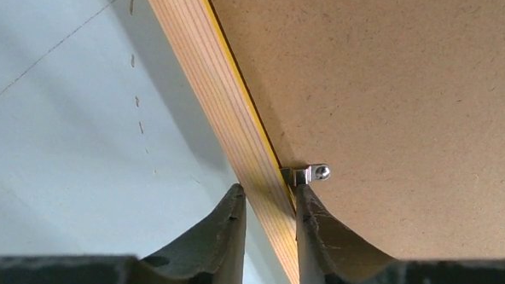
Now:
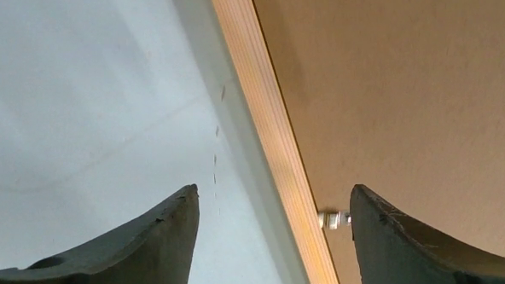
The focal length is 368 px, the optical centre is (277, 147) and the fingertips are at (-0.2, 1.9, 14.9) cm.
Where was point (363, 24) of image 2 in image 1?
out of view
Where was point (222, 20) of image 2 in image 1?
out of view
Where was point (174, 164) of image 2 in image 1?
[84, 109]
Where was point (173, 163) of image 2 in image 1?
[82, 108]
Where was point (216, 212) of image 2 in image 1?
[150, 171]
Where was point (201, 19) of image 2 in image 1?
out of view
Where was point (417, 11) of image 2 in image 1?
out of view
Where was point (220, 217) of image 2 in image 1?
[157, 177]
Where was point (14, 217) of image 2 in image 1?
out of view
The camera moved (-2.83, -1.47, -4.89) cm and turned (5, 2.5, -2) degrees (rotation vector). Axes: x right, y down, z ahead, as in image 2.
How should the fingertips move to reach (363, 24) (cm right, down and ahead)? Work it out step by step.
Match in image 1: out of view, so can't triangulate
Estimated depth ≈ 17.1 cm
Right of the camera = (x - centre x) × depth / focal length = (363 - 277) × 17.1 / 368 = 4.0 cm
Down from the camera = (y - centre y) × depth / focal length = (24 - 147) × 17.1 / 368 = -5.7 cm
From the fingertips = (right, down, depth) - fingertips = (4.0, -5.7, 17.1) - (-0.2, 1.9, 14.9) = (4.2, -7.6, 2.2) cm
Between the fingers? no
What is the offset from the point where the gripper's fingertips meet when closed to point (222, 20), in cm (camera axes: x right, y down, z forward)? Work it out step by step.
Match in image 1: out of view, so can't triangulate
Estimated depth ≈ 15.7 cm
Right of the camera = (x - centre x) × depth / focal length = (222 - 277) × 15.7 / 368 = -2.3 cm
Down from the camera = (y - centre y) × depth / focal length = (20 - 147) × 15.7 / 368 = -5.4 cm
From the fingertips = (right, down, depth) - fingertips = (-2.3, -5.4, 15.7) - (-0.2, 1.9, 14.9) = (-2.1, -7.3, 0.8) cm
Between the fingers? no
